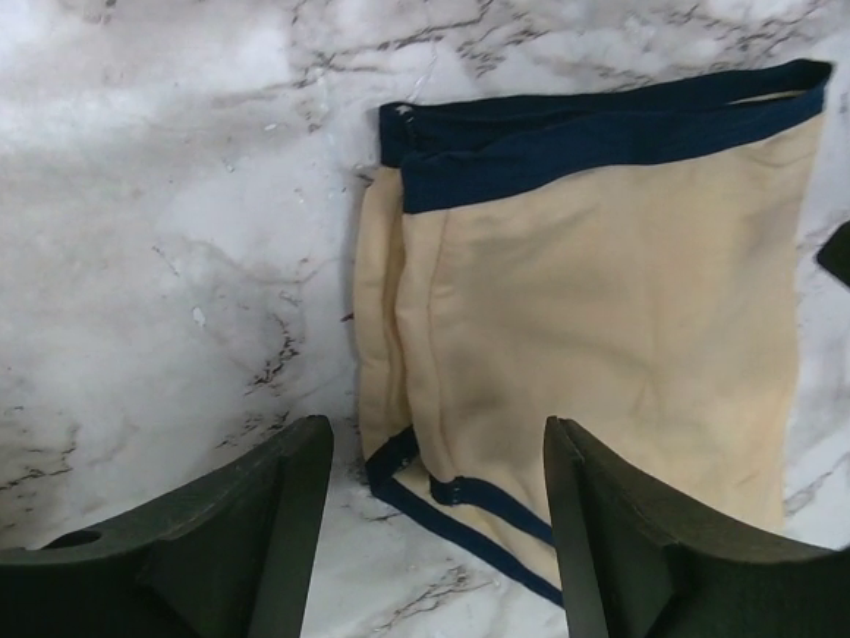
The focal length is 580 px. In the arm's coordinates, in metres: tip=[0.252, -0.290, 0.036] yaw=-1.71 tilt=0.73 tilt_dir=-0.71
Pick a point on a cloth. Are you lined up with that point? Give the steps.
Cloth: at (579, 257)
Going straight down, the gripper lands at: (421, 419)
Offset right in the picture ≈ 0.052 m
Offset up in the picture ≈ 0.042 m
Picture right, in the arm's axes = (cos(yaw), sin(yaw)) = (cos(-1.71), sin(-1.71)) = (-0.139, -0.990)
Picture up, in the arm's axes = (-sin(yaw), cos(yaw)) = (0.990, -0.139)
Move = offset right · picture right + offset up · picture up = 0.052 · (-0.139, -0.990) + 0.042 · (0.990, -0.139) = (0.034, -0.057) m
New position = tip + move = (0.252, -0.290) + (0.034, -0.057) = (0.286, -0.347) m
Length of the move = √(0.034² + (-0.057)²) = 0.066 m
Lined up (within 0.02 m)? 0.066 ≥ 0.02, so no
